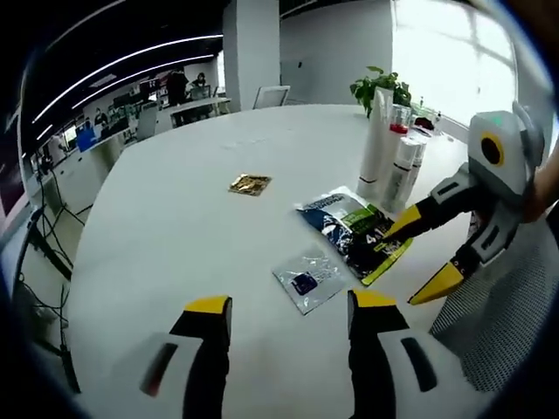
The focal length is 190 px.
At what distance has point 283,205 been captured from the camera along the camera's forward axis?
29.5 cm

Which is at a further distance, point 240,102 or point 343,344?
point 240,102

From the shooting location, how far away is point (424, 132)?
34.44 inches

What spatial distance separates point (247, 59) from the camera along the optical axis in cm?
205.4

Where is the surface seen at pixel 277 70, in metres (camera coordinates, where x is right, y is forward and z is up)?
(-0.109, 2.426, 2.295)

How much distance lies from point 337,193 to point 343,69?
9.564 ft

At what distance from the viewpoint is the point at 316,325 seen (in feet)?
0.499

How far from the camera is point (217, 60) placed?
13.411 ft

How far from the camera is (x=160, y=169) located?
1.385 ft

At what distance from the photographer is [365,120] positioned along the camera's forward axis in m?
0.886

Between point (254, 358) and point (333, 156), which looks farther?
point (333, 156)

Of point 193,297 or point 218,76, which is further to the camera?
point 218,76

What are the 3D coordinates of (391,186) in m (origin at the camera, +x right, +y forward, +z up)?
(0.171, 0.256, 0.036)

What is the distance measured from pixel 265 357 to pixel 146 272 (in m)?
0.186

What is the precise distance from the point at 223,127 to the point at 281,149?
1.319 feet

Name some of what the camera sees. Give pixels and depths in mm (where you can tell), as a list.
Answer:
- red band (398, 128)
- grey mesh chair (498, 301)
- blue-and-green sachet pack (354, 229): 245 mm
- gold sachet (250, 184): 342 mm
- potted plant (381, 85)
- small clear sachet (307, 279)

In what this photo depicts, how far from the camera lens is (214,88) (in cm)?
359.1

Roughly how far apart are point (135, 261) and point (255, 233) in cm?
19.0
